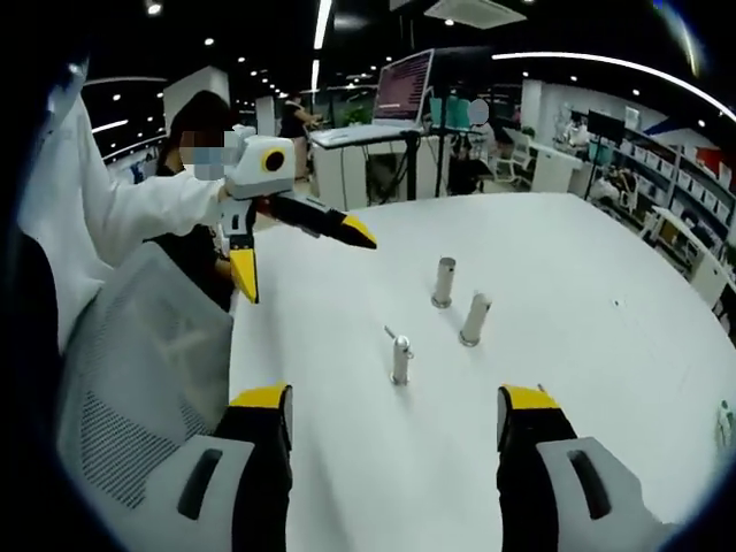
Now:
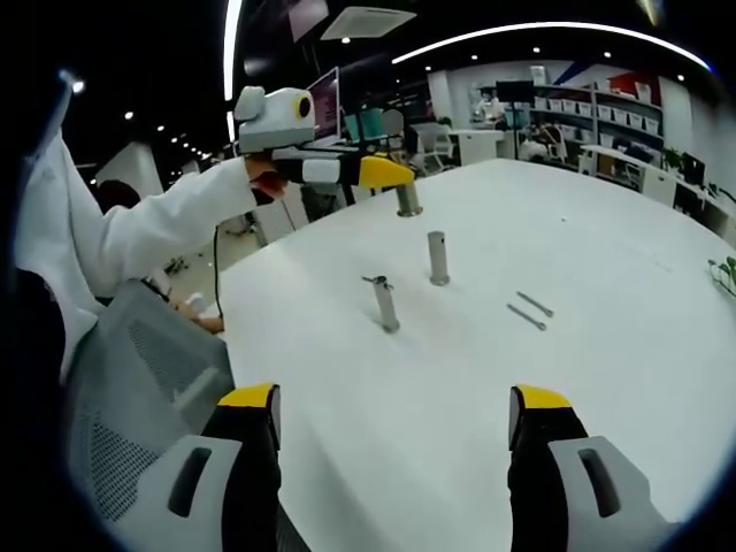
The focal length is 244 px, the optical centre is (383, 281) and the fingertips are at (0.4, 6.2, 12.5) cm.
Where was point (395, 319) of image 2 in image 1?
[405, 378]
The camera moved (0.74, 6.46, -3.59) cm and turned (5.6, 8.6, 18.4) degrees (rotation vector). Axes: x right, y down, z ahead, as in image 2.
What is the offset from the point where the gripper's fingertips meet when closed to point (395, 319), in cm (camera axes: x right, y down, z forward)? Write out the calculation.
Match in image 1: (405, 378)
Lens distortion: small
Without the rotation = (405, 378) rotated by (-5.6, -8.6, -18.4) degrees = (403, 398)
Disparity in y = 398 - 319 = 79 px
Pixels from centre = 398 - 281 = 117 px
Depth = (focal length · move down - pixels from centre · move ahead) / disparity = (244 · 6.46 - 117 · (-3.59)) / 79 = (1576.24 - (-420.03)) / 79 = 1996.27 / 79 = 25.3 cm
Right of the camera = (x - centre x) · depth / focal length = (395 - 383) · 25.3 / 244 = 1.2 cm
Down from the camera = (y - centre y) · depth / focal length = (319 - 281) · 25.3 / 244 = 3.9 cm
From the fingertips = (right, down, depth) - fingertips = (1.2, 3.9, 25.3) - (0.4, 6.2, 12.5) = (0.8, -2.3, 12.8) cm
Is that point where the fingertips would close? no
